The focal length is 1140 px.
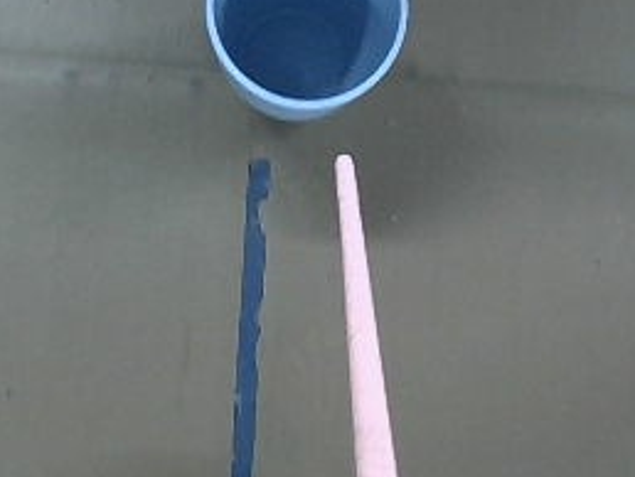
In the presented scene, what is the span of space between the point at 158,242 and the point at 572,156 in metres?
0.205

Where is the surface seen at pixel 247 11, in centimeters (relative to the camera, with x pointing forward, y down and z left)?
(52.1, -10.5, 3.2)

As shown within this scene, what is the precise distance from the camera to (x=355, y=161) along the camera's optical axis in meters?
0.548

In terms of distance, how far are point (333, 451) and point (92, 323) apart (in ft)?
0.423

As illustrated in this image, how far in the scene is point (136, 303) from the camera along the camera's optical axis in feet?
1.762

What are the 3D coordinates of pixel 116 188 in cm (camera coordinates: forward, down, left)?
(53.9, -2.4, 9.5)

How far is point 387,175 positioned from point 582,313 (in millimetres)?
116

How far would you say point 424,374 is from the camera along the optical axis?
1.791 ft

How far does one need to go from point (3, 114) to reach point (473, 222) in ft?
0.754

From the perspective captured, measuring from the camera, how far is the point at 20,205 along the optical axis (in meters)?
0.535

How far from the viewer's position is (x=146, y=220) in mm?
539

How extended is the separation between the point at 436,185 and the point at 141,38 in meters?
0.159

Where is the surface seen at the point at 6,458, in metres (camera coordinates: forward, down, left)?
(0.530, 0.102, 0.144)

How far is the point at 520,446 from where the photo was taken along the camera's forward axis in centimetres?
54.8

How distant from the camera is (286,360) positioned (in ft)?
1.775

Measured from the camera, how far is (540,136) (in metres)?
0.555

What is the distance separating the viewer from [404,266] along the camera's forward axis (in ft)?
1.796

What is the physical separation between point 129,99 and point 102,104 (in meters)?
0.013
